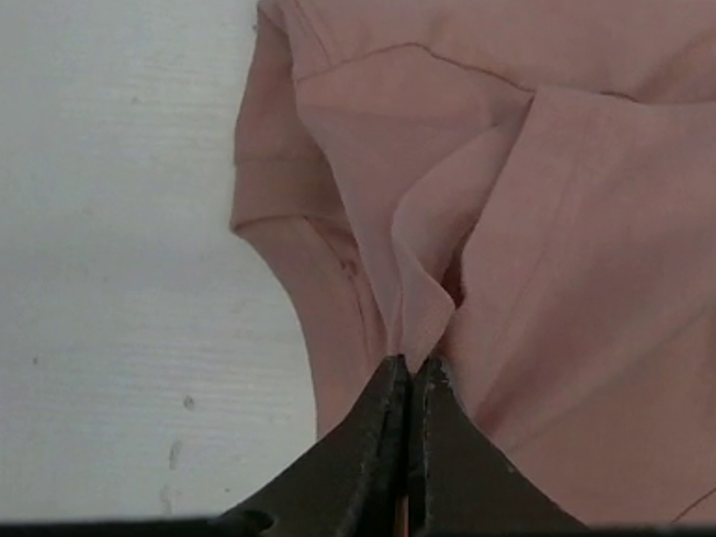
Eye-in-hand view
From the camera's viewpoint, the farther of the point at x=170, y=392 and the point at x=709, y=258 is the point at x=170, y=392.
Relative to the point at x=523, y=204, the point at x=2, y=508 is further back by 2.5 in.
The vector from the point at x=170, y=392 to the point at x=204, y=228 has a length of 2.7 in.
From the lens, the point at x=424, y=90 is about 11.3 in away.
